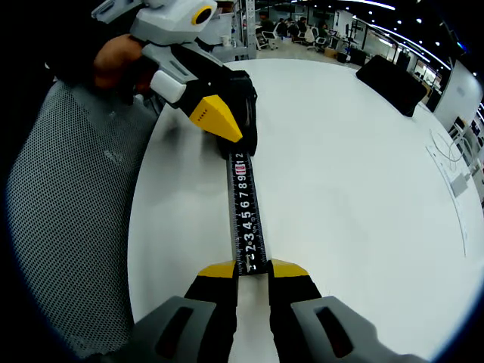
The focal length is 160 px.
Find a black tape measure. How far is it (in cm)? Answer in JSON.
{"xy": [247, 237], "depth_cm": 12.3}
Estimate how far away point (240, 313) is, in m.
0.10
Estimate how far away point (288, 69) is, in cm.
33.7
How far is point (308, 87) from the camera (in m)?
0.28
